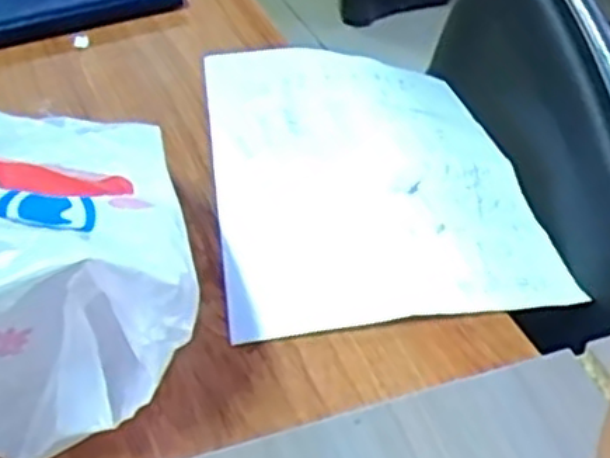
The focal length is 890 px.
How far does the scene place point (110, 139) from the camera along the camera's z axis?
1.686 feet

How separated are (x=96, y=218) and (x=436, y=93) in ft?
1.209

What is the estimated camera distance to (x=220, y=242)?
1.839 ft

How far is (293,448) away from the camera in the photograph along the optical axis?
1.432 ft

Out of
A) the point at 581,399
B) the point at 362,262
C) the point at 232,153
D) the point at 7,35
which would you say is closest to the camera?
the point at 581,399

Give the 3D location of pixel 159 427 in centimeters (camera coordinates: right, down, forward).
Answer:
(-7.7, 10.5, 47.2)

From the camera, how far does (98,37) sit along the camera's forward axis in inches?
28.35

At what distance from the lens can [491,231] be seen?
0.573 m

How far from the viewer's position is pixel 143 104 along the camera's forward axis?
0.672m

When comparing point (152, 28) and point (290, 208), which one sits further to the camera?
point (152, 28)

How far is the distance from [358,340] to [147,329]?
0.138 meters

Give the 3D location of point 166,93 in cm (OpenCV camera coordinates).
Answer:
(-10.7, -10.4, 67.8)

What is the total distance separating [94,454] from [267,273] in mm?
154

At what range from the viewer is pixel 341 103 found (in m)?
0.665

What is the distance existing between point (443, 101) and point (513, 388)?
0.299 meters

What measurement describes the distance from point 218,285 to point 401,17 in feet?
5.151

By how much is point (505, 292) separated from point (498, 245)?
39 mm

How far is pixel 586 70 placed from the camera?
61.1 centimetres

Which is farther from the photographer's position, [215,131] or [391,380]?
[215,131]

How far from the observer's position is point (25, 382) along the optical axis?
1.566ft

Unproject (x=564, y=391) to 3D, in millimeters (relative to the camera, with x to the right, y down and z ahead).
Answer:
(133, 83, 463)

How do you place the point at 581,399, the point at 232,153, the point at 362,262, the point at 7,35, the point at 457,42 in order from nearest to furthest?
the point at 581,399, the point at 362,262, the point at 232,153, the point at 7,35, the point at 457,42

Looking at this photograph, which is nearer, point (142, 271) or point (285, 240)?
point (142, 271)
